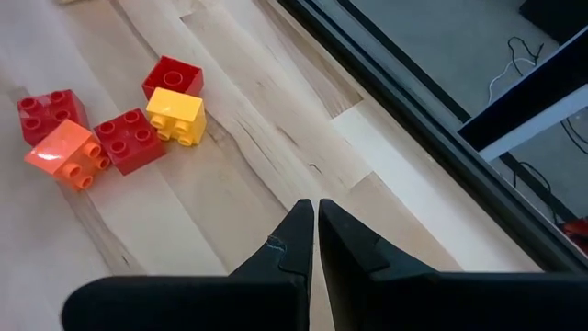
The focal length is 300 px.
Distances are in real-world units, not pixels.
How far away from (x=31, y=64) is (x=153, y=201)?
0.151 meters

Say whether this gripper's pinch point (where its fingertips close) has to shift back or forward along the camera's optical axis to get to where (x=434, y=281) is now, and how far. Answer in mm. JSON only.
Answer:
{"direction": "back", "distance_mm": 71}

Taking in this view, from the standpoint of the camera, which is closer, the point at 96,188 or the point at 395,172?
the point at 96,188

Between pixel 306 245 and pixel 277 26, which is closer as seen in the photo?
pixel 306 245

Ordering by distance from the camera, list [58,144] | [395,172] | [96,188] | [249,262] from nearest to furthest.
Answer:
[249,262] → [58,144] → [96,188] → [395,172]

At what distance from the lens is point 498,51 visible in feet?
5.578

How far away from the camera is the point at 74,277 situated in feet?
0.565

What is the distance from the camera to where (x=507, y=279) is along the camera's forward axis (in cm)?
3.6

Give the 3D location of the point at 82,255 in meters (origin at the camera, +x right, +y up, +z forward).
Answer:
(-0.126, -0.055, 0.178)

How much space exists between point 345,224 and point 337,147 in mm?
161

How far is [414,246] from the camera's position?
21.5 cm

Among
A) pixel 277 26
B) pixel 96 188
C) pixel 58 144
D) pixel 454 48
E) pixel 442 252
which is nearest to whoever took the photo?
pixel 58 144

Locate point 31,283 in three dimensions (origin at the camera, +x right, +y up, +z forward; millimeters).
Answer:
(-148, -68, 167)

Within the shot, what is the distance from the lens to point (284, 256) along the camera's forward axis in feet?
0.213

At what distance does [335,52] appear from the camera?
11.04 inches

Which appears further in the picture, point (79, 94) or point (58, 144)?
point (79, 94)

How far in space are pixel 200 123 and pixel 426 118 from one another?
17.9 centimetres

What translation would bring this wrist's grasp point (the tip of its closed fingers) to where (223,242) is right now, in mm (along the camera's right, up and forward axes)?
(-55, -32, 85)

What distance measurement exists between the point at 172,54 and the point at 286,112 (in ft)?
0.361

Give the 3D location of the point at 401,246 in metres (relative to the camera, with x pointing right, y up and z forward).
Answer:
(0.078, -0.059, 0.213)

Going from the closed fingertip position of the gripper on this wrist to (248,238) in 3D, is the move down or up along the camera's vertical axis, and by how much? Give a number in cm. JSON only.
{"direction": "down", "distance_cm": 3.1}

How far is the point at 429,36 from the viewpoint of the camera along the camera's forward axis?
166.1 centimetres

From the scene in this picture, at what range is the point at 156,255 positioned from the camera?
0.185 metres

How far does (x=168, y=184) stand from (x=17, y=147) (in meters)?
0.102

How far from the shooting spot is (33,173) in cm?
19.3

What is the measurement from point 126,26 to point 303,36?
6.25 inches

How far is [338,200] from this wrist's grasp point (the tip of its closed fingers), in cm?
11.4
